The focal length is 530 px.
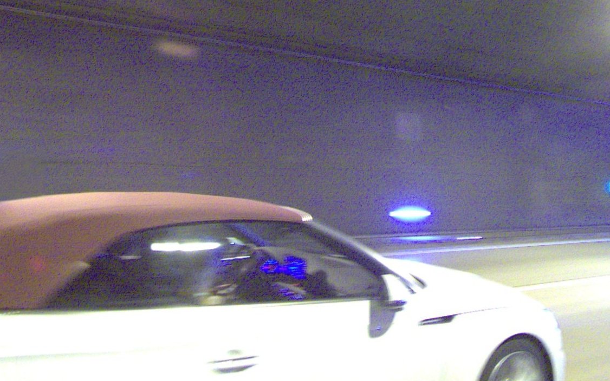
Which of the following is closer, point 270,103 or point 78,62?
point 78,62

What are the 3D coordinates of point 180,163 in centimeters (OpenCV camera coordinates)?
(-255, -53, 1067)

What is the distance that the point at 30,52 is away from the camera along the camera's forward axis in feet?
30.2

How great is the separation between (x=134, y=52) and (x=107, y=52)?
0.53 metres

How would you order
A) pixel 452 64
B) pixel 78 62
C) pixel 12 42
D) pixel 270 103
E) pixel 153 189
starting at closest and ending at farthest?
pixel 12 42
pixel 78 62
pixel 153 189
pixel 270 103
pixel 452 64

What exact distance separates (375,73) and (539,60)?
504 centimetres

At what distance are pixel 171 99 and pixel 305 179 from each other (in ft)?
11.7

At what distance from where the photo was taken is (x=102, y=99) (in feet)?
32.3

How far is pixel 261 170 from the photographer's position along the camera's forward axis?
465 inches

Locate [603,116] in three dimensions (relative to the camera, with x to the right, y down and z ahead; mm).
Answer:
(10404, -2507, 19424)

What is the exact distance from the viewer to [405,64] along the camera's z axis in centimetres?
1405

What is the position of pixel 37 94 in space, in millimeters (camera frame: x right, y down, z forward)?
(-4784, -1650, 9194)

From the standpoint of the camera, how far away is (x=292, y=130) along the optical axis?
12.2 meters

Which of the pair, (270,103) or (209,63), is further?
(270,103)

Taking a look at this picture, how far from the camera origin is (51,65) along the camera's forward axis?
30.6 ft

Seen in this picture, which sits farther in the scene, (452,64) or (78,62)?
(452,64)

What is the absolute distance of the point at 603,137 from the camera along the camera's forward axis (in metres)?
19.4

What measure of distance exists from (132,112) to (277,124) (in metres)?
3.30

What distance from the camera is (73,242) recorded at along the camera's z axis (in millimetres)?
1917

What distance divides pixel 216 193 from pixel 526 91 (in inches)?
431

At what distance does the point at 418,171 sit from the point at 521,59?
4.27 m

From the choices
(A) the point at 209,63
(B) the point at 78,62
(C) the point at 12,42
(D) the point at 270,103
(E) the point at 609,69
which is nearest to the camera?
(C) the point at 12,42

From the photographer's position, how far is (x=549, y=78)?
1683 centimetres
